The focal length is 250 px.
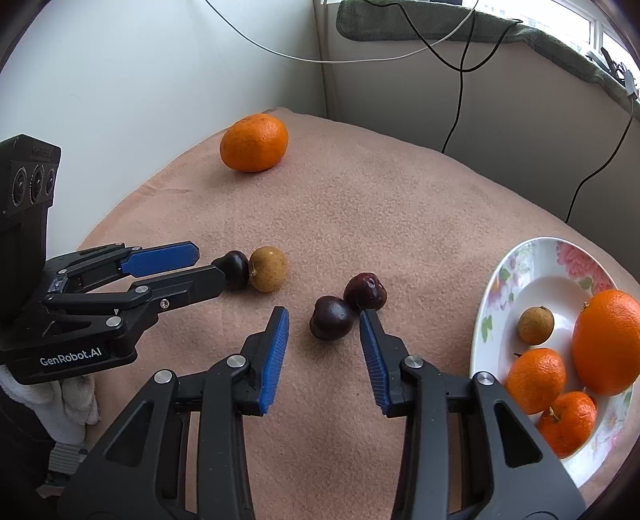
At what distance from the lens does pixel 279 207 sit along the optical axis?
0.208 metres

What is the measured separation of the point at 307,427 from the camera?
10.5 centimetres

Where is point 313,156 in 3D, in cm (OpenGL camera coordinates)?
(-0.8, 10.4, -25.1)

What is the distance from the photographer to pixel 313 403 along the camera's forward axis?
0.372 ft

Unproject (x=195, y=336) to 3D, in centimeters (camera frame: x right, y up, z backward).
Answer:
(-8.3, -5.5, -14.1)

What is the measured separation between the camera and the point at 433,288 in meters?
0.146

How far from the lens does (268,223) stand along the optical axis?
199mm

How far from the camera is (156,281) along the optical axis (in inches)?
4.00

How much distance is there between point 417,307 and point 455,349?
0.036 metres

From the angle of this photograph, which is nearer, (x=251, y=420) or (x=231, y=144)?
(x=251, y=420)

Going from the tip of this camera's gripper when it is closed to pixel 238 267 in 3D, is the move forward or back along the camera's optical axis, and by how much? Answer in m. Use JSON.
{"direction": "forward", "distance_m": 0.025}

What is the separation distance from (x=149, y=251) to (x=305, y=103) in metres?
0.408

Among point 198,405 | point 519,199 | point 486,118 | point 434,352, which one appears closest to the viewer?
point 198,405

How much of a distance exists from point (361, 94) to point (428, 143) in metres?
0.153

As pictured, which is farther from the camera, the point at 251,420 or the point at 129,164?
the point at 129,164

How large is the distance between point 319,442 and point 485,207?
8.64 inches

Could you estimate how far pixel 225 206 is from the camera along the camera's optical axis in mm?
217

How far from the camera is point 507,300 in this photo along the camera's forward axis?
111 millimetres

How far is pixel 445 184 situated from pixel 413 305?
5.11 inches

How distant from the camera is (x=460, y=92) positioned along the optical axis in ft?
0.839

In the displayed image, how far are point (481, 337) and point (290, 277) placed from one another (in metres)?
0.122

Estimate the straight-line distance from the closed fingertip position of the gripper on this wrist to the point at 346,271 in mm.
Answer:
44

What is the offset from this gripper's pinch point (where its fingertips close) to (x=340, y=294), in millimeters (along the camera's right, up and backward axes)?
(11, 11, -24)

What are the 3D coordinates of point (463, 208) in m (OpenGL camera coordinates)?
(0.123, 0.039, -0.186)

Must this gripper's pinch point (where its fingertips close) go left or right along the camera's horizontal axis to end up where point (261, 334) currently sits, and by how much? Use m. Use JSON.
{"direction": "left", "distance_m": 0.027}

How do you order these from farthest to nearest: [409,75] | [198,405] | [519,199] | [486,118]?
[409,75] > [486,118] > [519,199] > [198,405]
